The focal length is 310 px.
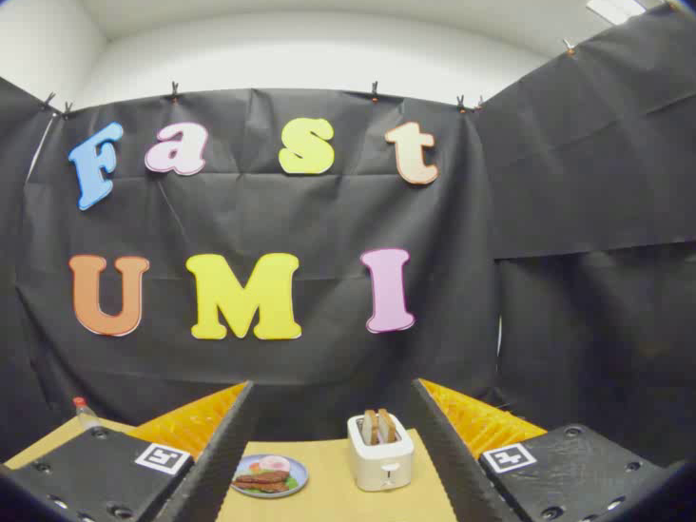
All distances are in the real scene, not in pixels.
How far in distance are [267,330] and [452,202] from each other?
2.667 ft

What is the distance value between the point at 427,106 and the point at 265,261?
0.991 metres

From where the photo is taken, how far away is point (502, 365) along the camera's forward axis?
950 millimetres

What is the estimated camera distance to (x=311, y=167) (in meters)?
0.990

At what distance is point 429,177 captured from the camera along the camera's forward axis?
3.541 feet

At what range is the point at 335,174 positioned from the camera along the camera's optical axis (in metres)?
1.008

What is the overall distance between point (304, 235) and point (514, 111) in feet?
3.070

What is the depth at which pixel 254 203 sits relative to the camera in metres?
0.925

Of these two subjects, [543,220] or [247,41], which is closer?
[543,220]

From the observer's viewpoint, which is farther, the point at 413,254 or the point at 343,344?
the point at 413,254

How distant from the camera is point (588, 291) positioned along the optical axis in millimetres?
651

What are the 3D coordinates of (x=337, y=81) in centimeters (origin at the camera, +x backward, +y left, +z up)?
(-106.8, 4.3, 85.7)

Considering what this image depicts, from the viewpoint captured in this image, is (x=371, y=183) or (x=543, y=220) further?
(x=371, y=183)

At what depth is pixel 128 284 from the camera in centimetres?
78.9

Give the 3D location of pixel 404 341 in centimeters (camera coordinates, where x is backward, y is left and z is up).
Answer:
(-97.7, -18.8, -30.9)

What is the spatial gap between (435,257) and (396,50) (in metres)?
1.158

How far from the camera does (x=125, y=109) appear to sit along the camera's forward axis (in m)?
0.842

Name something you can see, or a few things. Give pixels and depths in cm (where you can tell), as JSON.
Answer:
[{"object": "small bottle", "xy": [86, 414]}, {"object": "white toaster", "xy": [381, 453], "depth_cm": 50.2}, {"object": "blue plate", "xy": [300, 480]}, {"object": "table", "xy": [335, 499]}]
